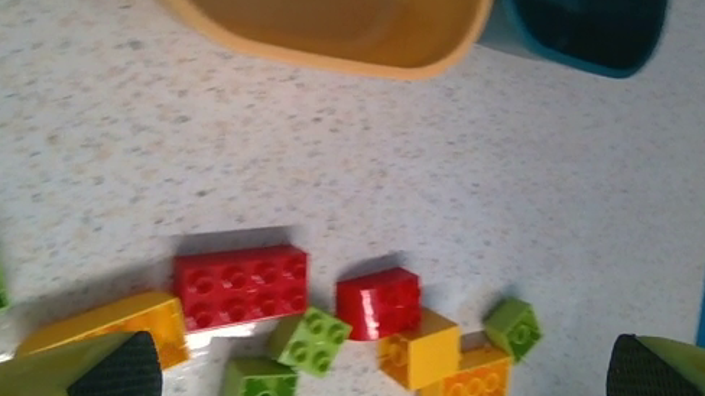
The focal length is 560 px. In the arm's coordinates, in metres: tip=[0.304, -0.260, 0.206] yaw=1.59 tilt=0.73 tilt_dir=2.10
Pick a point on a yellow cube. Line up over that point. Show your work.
Yellow cube: pixel (419, 356)
Going straight down, the gripper lands at: (117, 185)
Error right in the image ≈ 0.148 m
Error up in the image ≈ -0.112 m
Image right, in the arm's axes = (cos(yaw), sin(yaw)) = (cos(1.59), sin(1.59)) = (-0.019, 1.000)
Image up, in the arm's axes = (-sin(yaw), cos(yaw)) = (-1.000, -0.019)
Move = error right · image right + error up · image up = 0.148 · (-0.019, 1.000) + (-0.112) · (-1.000, -0.019) = (0.109, 0.150) m
New position = tip + move = (0.304, -0.260) + (0.109, 0.150) = (0.413, -0.110) m
Length of the move = √(0.109² + 0.150²) = 0.185 m
Lined up to begin with (within 0.02 m)? 0.185 ≥ 0.02, so no
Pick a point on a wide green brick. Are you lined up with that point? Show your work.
Wide green brick: pixel (512, 327)
Going straight down, the gripper lands at: (117, 185)
Error right in the image ≈ 0.242 m
Error up in the image ≈ -0.124 m
Image right, in the arm's axes = (cos(yaw), sin(yaw)) = (cos(1.59), sin(1.59)) = (-0.019, 1.000)
Image up, in the arm's axes = (-sin(yaw), cos(yaw)) = (-1.000, -0.019)
Move = error right · image right + error up · image up = 0.242 · (-0.019, 1.000) + (-0.124) · (-1.000, -0.019) = (0.119, 0.244) m
New position = tip + move = (0.304, -0.260) + (0.119, 0.244) = (0.423, -0.016) m
Length of the move = √(0.119² + 0.244²) = 0.271 m
Lined up (within 0.02 m)? 0.271 ≥ 0.02, so no
